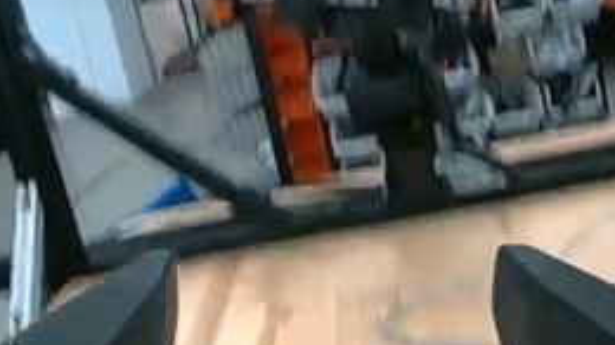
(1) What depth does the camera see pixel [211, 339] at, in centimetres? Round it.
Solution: 61 cm
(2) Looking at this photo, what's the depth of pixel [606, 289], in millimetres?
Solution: 92 mm
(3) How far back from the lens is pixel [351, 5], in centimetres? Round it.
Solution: 58 cm
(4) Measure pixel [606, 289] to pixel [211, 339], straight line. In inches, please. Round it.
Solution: 21 in
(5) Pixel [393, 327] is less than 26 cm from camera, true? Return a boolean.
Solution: false
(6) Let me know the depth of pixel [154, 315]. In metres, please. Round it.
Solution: 0.09 m
